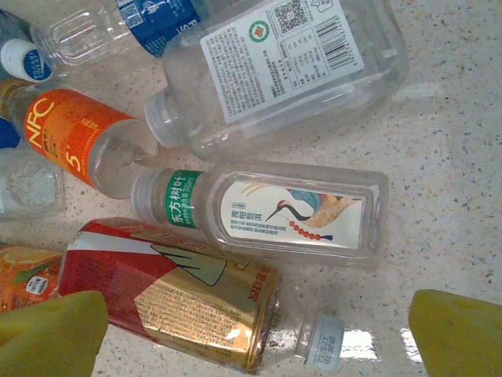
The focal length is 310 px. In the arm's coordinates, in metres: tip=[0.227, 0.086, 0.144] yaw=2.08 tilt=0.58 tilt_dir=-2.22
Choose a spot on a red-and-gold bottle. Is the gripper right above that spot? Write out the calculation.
Red-and-gold bottle: at (173, 299)
Spot straight below the gripper: (293, 263)
Offset right in the picture ≈ -0.069 m
Offset up in the picture ≈ -0.020 m
Picture right, in the arm's axes = (cos(yaw), sin(yaw)) = (cos(2.08), sin(2.08)) = (-0.487, 0.873)
Picture up, in the arm's axes = (-sin(yaw), cos(yaw)) = (-0.873, -0.487)
Move = offset right × picture right + offset up × picture up = -0.069 × (-0.487, 0.873) + (-0.020) × (-0.873, -0.487) = (0.051, -0.050) m
Target = tip + move = (0.227, 0.086) + (0.051, -0.050) = (0.278, 0.036) m
Length of the move = √(0.051² + (-0.050)²) = 0.071 m
Lined up (within 0.02 m)? 0.071 ≥ 0.02, so no
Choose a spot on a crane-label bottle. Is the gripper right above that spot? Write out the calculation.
Crane-label bottle: at (299, 216)
Spot straight below the gripper: (293, 263)
Offset right in the picture ≈ 0.004 m
Offset up in the picture ≈ 0.026 m
Picture right, in the arm's axes = (cos(yaw), sin(yaw)) = (cos(2.08), sin(2.08)) = (-0.487, 0.873)
Picture up, in the arm's axes = (-sin(yaw), cos(yaw)) = (-0.873, -0.487)
Move = offset right × picture right + offset up × picture up = 0.004 × (-0.487, 0.873) + 0.026 × (-0.873, -0.487) = (-0.025, -0.009) m
Target = tip + move = (0.227, 0.086) + (-0.025, -0.009) = (0.202, 0.077) m
Length of the move = √((-0.025)² + (-0.009)²) = 0.027 m
Lined up (within 0.02 m)? 0.027 ≥ 0.02, so no
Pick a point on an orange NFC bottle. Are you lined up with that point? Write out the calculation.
Orange NFC bottle: at (67, 129)
Spot straight below the gripper: (293, 263)
Offset right in the picture ≈ -0.146 m
Offset up in the picture ≈ 0.085 m
Picture right, in the arm's axes = (cos(yaw), sin(yaw)) = (cos(2.08), sin(2.08)) = (-0.487, 0.873)
Picture up, in the arm's axes = (-sin(yaw), cos(yaw)) = (-0.873, -0.487)
Move = offset right × picture right + offset up × picture up = -0.146 × (-0.487, 0.873) + 0.085 × (-0.873, -0.487) = (-0.003, -0.169) m
Target = tip + move = (0.227, 0.086) + (-0.003, -0.169) = (0.224, -0.083) m
Length of the move = √((-0.003)² + (-0.169)²) = 0.169 m
Lined up (within 0.02 m)? 0.169 ≥ 0.02, so no
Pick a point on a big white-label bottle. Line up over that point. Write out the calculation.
Big white-label bottle: at (274, 70)
Spot straight below the gripper: (293, 263)
Offset right in the picture ≈ -0.008 m
Offset up in the picture ≈ 0.112 m
Picture right, in the arm's axes = (cos(yaw), sin(yaw)) = (cos(2.08), sin(2.08)) = (-0.487, 0.873)
Picture up, in the arm's axes = (-sin(yaw), cos(yaw)) = (-0.873, -0.487)
Move = offset right × picture right + offset up × picture up = -0.008 × (-0.487, 0.873) + 0.112 × (-0.873, -0.487) = (-0.094, -0.062) m
Target = tip + move = (0.227, 0.086) + (-0.094, -0.062) = (0.133, 0.024) m
Length of the move = √((-0.094)² + (-0.062)²) = 0.113 m
Already lined up (within 0.02 m)? 0.113 ≥ 0.02, so no
